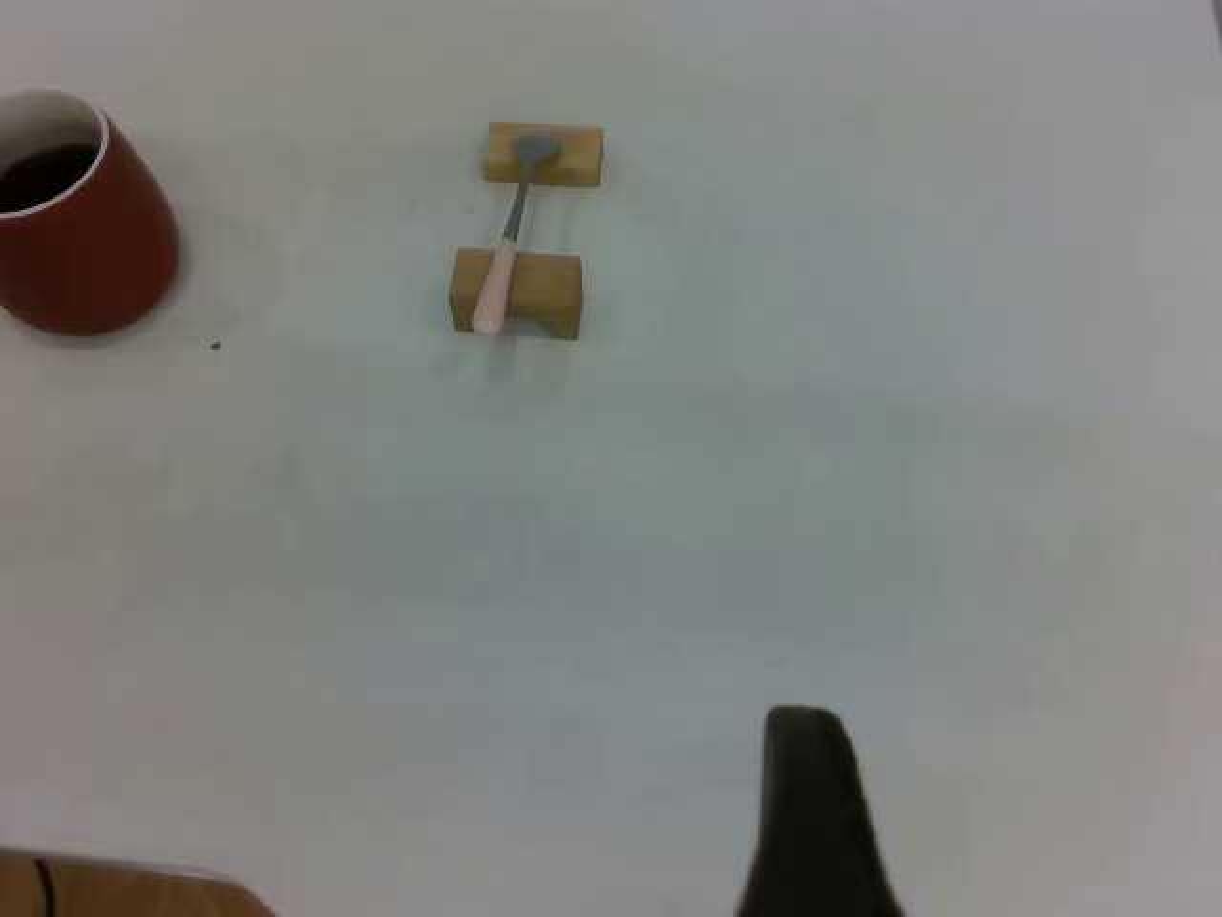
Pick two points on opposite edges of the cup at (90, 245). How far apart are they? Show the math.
True size ≈ 10.7 cm
Endpoints: (90, 106), (90, 337)
Size in the image = 337 - 106 = 231 px
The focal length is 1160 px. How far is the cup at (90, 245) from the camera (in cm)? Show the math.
Depth = focal length * true size / size in the image = 1160 * 10.7 / 231 = 53.7 cm
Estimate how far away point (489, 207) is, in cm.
60.4
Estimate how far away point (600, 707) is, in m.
0.478
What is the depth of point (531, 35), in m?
0.664
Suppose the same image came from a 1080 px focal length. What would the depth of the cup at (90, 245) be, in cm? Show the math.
Depth = focal length * true size / size in the image = 1080 * 10.7 / 231 = 50.0 cm
